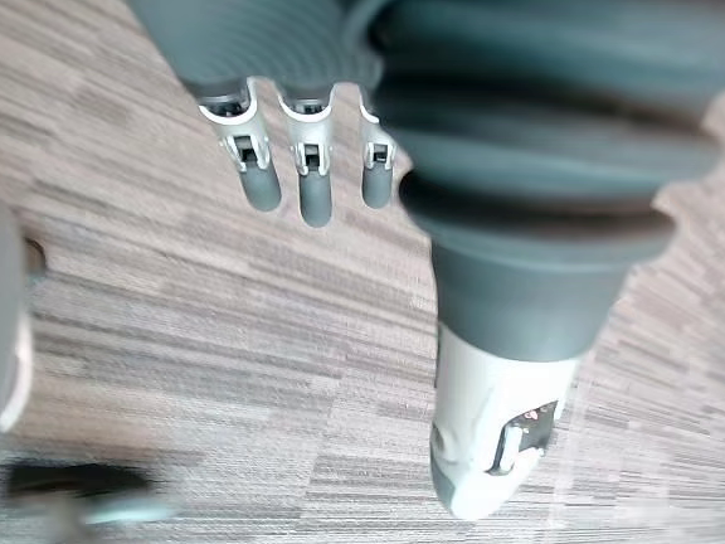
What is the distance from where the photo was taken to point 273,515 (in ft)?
1.844

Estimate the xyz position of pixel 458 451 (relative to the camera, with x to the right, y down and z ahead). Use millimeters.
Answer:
(22, 42, 86)

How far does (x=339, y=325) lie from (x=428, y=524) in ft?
1.420

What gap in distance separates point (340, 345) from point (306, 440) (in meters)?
0.154

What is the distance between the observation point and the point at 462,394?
0.255ft

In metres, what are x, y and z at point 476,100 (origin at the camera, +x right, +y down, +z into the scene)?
(0.014, -0.020, 0.046)

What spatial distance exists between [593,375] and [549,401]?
1109 mm

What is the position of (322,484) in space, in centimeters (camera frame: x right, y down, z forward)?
(-6.3, 33.9, 59.8)

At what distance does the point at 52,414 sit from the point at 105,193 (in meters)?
0.262

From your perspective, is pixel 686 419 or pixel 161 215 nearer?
pixel 161 215

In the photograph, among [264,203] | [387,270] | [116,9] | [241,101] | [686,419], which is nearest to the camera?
[241,101]

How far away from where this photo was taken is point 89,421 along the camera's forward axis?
45.9cm

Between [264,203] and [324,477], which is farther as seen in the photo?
[324,477]

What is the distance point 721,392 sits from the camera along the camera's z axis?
4.709 ft

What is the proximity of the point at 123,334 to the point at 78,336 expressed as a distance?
44 millimetres

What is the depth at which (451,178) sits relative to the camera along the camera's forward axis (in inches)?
2.05

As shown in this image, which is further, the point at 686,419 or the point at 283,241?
the point at 686,419

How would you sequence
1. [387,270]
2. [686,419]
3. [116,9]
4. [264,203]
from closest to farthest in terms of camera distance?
[264,203] → [116,9] → [387,270] → [686,419]

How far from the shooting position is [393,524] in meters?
0.661

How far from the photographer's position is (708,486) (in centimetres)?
137.2

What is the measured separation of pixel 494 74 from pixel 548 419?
7.3cm

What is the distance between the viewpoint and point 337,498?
610mm

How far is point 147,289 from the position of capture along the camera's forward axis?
492 mm
